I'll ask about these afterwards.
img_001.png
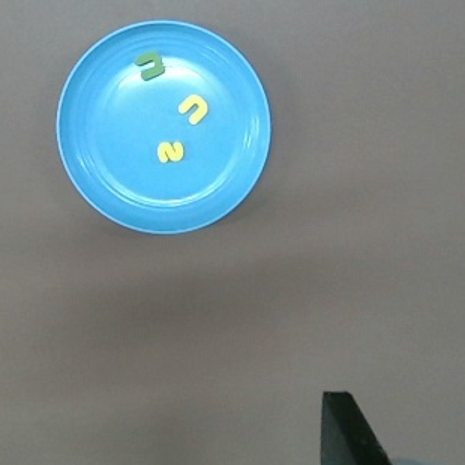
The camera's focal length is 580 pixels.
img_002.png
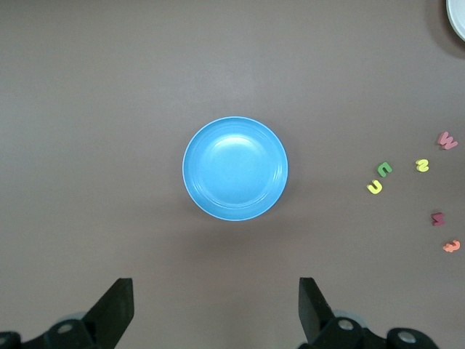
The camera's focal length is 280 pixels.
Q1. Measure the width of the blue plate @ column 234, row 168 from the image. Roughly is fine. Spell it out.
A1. one hundred ninety-seven millimetres

